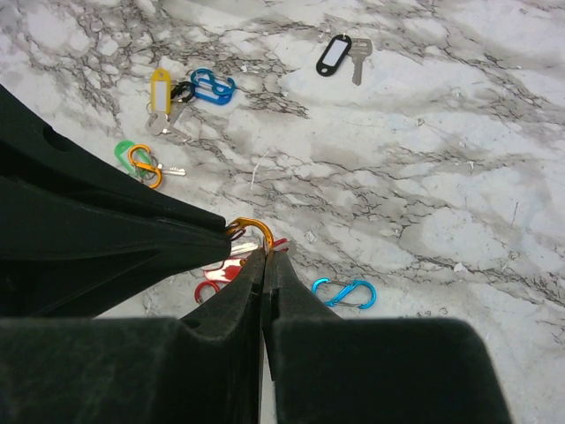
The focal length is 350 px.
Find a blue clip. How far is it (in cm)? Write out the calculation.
Pixel: (348, 286)
Edge pixels: (343, 305), (344, 283)
Span in the image = sqrt((344 - 343)**2 + (305 - 283)**2) = 22 px
Actual span ~ 1.8 cm
Distance from the camera = focal length * actual span / span in the image = 350 * 1.8 / 22 = 28.6 cm
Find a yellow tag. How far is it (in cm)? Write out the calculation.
Pixel: (160, 79)
Edge pixels: (161, 69), (161, 110)
Span in the image = 110 - 69 = 41 px
Actual span ~ 4.1 cm
Distance from the camera = focal length * actual span / span in the image = 350 * 4.1 / 41 = 35.0 cm
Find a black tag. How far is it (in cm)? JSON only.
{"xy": [338, 48], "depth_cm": 34.6}
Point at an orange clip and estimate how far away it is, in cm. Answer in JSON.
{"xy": [134, 162], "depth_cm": 34.2}
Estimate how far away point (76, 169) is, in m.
0.105
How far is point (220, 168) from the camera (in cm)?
33.6
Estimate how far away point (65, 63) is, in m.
0.405
